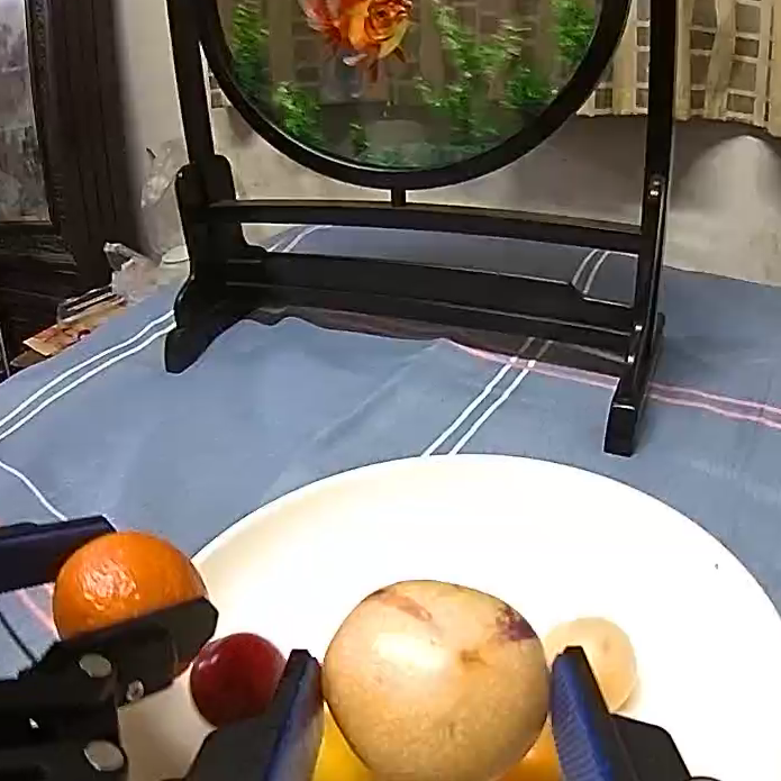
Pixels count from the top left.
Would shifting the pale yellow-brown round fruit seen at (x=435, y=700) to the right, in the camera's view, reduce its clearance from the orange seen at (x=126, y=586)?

no

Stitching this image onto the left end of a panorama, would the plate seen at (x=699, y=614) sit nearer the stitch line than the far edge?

yes

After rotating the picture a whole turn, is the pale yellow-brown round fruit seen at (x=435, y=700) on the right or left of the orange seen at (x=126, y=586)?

right

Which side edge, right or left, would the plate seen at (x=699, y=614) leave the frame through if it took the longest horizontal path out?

left

